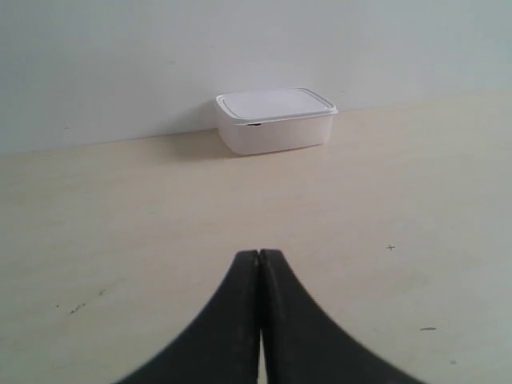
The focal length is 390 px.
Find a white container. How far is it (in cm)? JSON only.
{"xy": [275, 120], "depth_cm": 59.6}
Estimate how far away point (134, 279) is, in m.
0.383
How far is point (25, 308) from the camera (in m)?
0.352
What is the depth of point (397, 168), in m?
0.589
